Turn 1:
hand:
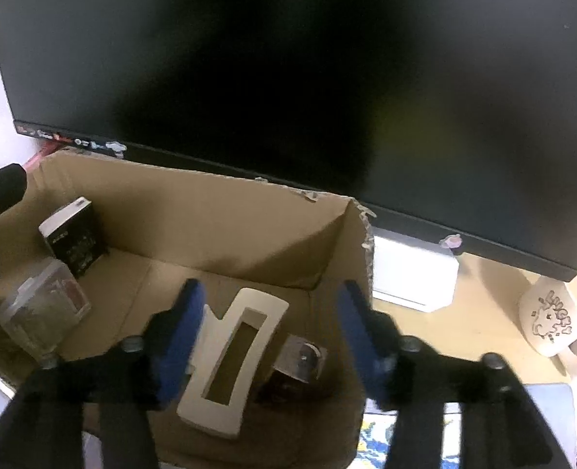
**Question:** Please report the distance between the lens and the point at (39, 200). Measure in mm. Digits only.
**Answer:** 169

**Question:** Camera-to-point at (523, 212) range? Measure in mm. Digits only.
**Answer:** 164

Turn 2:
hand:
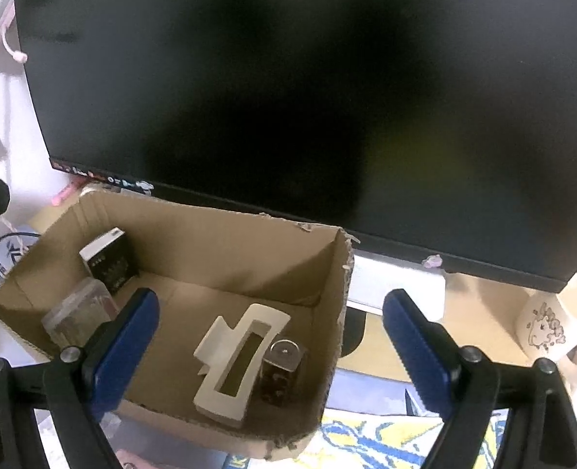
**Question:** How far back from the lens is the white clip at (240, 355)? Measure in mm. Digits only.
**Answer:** 216

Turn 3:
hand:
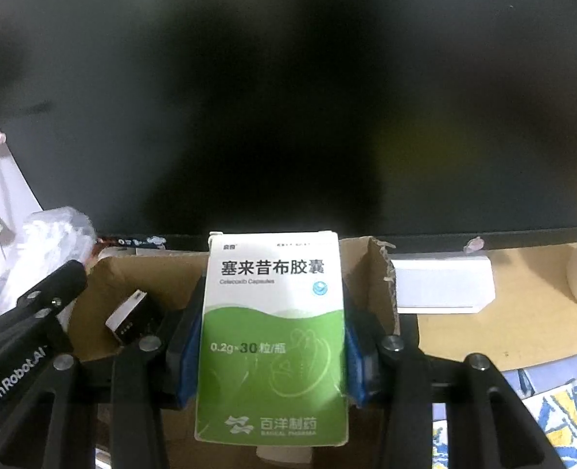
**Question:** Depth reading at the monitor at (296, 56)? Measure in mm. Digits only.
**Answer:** 135

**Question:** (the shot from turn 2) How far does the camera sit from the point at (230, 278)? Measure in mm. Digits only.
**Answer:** 275

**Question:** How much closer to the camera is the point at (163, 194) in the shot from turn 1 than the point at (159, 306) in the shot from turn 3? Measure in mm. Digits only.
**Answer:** 68

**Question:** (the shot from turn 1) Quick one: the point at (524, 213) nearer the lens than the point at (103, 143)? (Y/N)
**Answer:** Y

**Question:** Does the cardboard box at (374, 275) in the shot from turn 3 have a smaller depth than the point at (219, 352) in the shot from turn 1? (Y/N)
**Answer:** N

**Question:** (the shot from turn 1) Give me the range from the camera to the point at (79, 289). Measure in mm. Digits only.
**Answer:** 182

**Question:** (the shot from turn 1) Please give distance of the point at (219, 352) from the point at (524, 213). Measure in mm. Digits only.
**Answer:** 226

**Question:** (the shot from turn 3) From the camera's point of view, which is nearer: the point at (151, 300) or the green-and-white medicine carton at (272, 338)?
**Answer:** green-and-white medicine carton at (272, 338)

